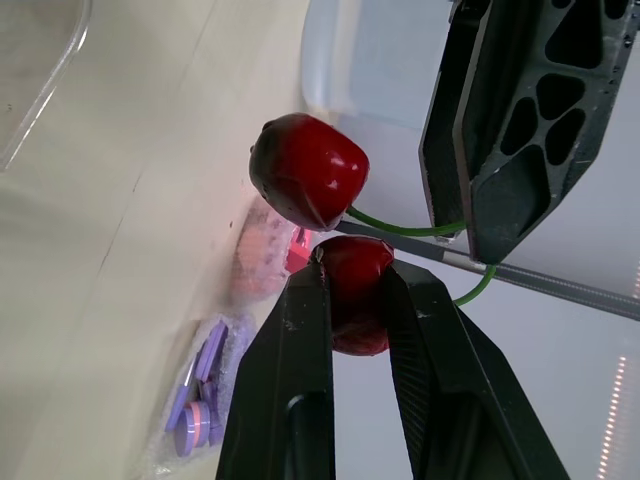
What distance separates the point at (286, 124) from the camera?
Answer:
9.0 centimetres
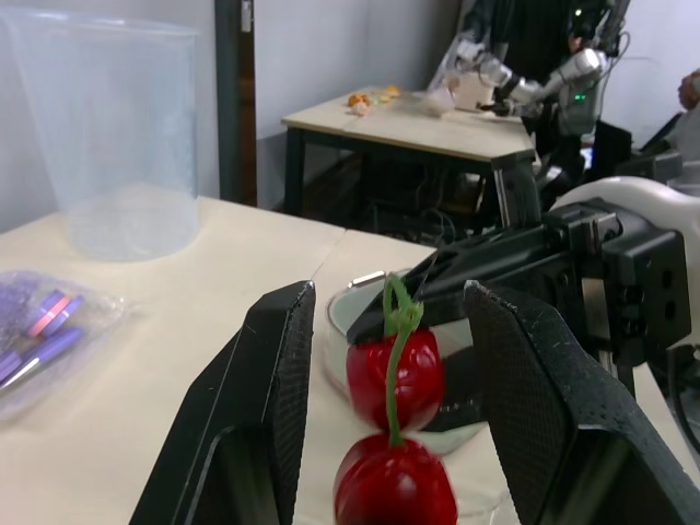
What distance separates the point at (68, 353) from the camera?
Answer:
37.7 centimetres
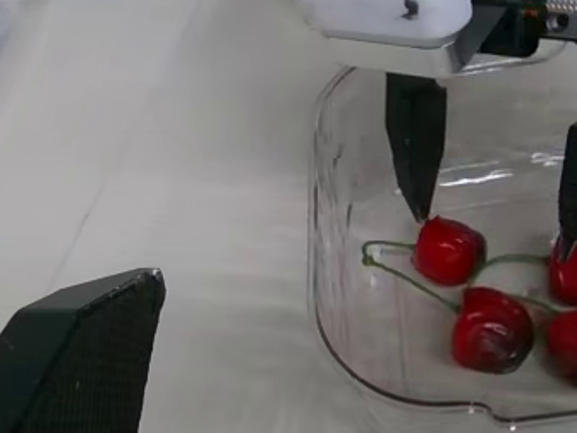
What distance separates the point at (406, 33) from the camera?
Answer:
15.4 centimetres
